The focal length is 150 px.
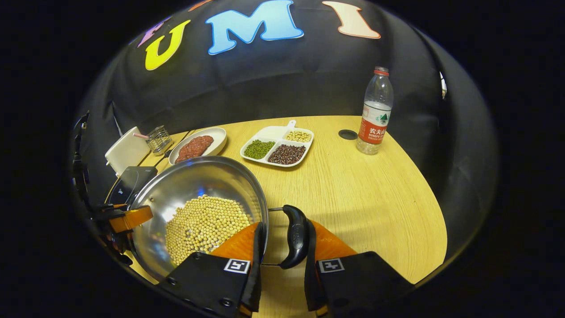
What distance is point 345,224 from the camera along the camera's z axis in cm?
17.7

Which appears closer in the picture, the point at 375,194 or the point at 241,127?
the point at 375,194

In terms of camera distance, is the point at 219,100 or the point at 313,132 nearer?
the point at 313,132

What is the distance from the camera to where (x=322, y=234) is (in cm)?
10.3

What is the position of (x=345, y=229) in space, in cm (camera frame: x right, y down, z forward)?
(9.1, 11.6, 16.9)

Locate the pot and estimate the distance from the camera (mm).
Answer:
(198, 181), 234 mm

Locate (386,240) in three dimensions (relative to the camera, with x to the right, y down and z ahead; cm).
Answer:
(15.5, 13.5, 13.5)

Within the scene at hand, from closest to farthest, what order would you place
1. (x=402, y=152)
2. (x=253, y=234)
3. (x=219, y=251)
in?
(x=219, y=251) → (x=253, y=234) → (x=402, y=152)

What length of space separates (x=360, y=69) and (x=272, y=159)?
0.47 meters

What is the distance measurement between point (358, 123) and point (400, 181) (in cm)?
28.2

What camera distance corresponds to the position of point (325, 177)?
259mm

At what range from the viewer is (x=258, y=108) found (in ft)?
1.67

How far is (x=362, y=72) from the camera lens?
35.9 centimetres

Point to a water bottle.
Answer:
(375, 119)

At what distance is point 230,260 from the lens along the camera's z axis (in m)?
0.06

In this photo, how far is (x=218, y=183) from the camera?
231 millimetres

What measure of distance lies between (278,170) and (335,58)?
1.500ft

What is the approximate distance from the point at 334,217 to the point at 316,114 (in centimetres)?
43.2

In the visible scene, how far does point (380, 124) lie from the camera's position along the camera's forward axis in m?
0.23
